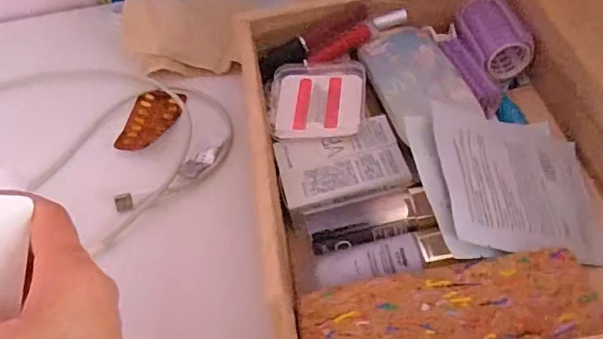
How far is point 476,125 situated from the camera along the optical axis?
36.2cm

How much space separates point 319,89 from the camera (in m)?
0.422

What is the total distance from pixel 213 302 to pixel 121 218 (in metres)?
0.094

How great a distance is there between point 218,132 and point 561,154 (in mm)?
265

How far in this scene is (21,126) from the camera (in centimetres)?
43.9

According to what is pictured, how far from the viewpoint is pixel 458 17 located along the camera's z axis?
459mm

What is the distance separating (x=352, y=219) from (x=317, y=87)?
4.81 inches

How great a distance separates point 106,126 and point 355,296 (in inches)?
10.47

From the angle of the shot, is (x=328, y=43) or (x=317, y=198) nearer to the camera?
(x=317, y=198)

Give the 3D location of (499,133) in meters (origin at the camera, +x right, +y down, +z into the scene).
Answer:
(0.138, -0.025, 0.366)

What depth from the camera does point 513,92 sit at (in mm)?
445

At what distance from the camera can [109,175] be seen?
40.3cm

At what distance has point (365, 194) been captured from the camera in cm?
36.4

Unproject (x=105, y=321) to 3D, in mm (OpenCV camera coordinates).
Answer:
(-92, 72, 248)

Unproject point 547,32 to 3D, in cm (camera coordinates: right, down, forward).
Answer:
(19.1, -10.7, 41.0)

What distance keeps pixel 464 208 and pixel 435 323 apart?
0.070 meters

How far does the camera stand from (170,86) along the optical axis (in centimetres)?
46.5

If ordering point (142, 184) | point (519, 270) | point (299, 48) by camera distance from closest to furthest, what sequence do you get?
1. point (519, 270)
2. point (142, 184)
3. point (299, 48)

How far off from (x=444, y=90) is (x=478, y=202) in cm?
8.6

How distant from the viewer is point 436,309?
11.56 inches

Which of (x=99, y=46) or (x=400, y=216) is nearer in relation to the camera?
(x=400, y=216)

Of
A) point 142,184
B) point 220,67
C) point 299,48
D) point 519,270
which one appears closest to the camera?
point 519,270

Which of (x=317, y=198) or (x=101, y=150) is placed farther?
(x=101, y=150)
